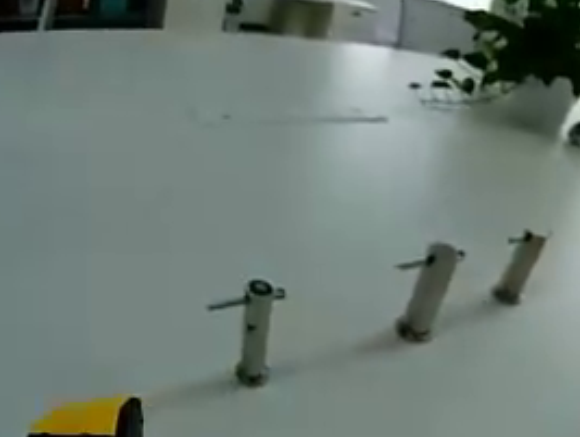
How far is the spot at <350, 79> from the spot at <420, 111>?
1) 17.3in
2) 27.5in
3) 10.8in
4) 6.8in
4)
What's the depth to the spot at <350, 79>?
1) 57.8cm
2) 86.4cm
2)
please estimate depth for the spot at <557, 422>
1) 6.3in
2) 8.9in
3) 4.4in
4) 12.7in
2)
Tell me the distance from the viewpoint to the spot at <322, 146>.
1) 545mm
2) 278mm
1)
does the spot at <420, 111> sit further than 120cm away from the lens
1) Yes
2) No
2)
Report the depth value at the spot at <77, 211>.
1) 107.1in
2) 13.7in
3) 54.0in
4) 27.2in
2)
